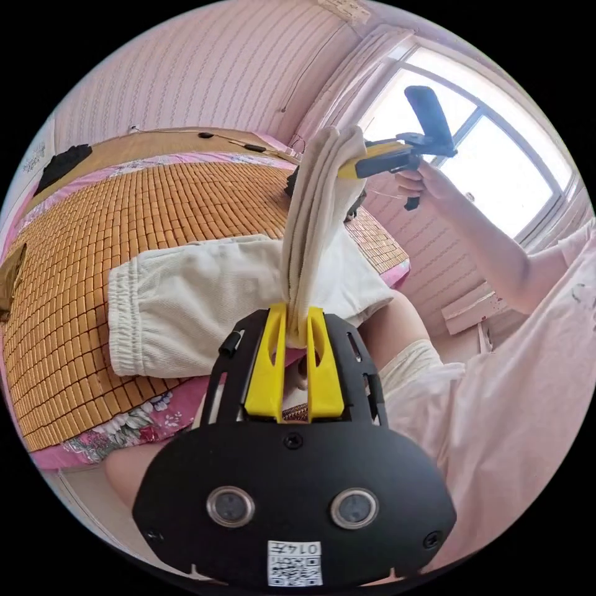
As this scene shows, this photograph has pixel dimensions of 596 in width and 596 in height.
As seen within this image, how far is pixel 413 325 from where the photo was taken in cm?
37.5

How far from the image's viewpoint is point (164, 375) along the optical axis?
183 millimetres

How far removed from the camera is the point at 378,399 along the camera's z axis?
6.4 cm

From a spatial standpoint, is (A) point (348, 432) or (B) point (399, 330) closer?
(A) point (348, 432)

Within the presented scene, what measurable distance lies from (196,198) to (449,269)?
5.712 feet

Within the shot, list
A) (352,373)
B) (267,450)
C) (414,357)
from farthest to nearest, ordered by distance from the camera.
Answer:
(414,357)
(352,373)
(267,450)

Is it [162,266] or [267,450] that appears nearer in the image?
[267,450]

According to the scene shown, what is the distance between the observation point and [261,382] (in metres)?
0.07

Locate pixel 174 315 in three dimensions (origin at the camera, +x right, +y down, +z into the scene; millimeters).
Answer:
(-183, 17, 218)

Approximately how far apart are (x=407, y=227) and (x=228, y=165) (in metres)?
1.44

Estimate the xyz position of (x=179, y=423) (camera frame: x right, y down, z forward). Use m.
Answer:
(-0.196, 0.193, 0.204)

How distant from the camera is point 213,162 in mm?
581

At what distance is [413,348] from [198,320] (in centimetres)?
40.6

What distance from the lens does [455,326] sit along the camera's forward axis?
109.3 centimetres

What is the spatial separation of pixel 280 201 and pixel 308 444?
0.71 metres

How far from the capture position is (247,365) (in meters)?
0.07

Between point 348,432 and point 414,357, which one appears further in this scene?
point 414,357

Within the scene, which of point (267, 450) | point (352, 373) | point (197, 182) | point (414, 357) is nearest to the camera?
point (267, 450)

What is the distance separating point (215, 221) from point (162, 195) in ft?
0.75

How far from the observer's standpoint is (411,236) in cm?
128.3

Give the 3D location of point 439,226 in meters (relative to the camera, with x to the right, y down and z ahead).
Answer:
(1.165, -0.644, 1.098)

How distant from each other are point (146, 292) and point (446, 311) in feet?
5.87

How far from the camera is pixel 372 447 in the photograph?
4.2 cm
